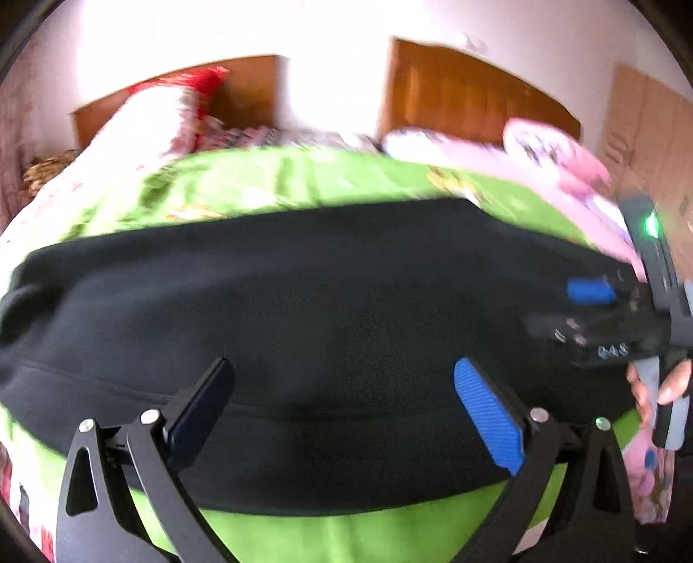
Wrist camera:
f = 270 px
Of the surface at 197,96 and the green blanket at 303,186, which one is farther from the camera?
surface at 197,96
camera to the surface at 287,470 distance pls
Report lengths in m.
0.105
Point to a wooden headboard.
472,100
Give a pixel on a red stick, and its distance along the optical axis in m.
not found
